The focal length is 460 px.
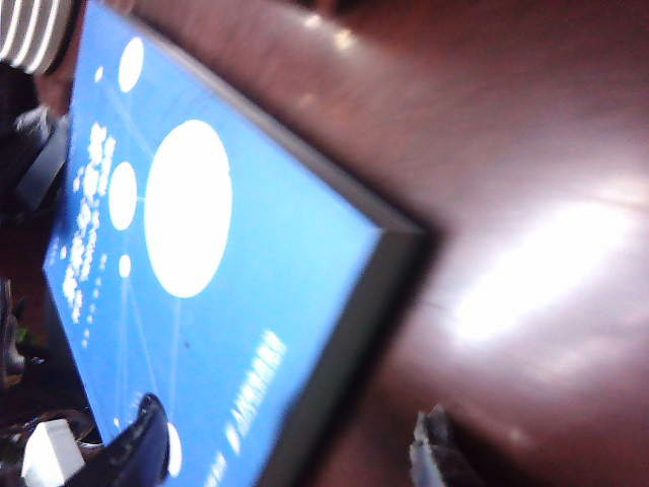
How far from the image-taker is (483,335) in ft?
0.318

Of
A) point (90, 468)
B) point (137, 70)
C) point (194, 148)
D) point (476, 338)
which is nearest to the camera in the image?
point (90, 468)

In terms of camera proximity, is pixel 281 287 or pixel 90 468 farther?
pixel 281 287

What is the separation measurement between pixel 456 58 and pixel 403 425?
86mm

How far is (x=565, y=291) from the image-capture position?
0.085 meters

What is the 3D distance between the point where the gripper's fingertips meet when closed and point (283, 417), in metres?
0.015

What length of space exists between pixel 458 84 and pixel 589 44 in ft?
0.089

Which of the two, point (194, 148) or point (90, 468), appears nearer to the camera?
point (90, 468)

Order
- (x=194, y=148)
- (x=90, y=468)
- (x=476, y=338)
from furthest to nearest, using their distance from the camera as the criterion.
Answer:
(x=194, y=148)
(x=476, y=338)
(x=90, y=468)

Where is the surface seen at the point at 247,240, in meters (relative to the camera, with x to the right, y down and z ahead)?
(-0.022, 0.000, 0.125)

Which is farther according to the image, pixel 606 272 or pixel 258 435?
pixel 258 435

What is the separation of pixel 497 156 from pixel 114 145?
0.572 ft

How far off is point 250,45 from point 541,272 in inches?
5.17

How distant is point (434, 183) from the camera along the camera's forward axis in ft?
0.353

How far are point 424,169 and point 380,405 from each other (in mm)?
59

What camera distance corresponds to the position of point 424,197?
0.109m

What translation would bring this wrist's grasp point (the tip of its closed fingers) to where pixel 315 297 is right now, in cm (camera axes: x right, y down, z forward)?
(0.6, -2.5, 0.8)

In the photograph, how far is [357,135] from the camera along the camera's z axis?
0.418 feet

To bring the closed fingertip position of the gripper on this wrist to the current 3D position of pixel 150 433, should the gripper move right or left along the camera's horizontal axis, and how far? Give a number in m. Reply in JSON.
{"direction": "left", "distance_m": 0.025}

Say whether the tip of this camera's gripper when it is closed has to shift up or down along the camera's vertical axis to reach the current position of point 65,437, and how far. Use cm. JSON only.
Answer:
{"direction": "down", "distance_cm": 14.6}

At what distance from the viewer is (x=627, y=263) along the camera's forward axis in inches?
3.06

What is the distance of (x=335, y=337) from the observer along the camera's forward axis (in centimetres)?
10.2

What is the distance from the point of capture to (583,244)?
8.3 cm

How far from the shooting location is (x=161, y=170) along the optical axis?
168mm

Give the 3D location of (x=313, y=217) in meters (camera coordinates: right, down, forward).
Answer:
(-0.004, -0.006, 0.106)

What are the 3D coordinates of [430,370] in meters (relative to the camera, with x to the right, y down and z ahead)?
(0.023, 0.029, 0.105)

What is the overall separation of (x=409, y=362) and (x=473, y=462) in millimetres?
24
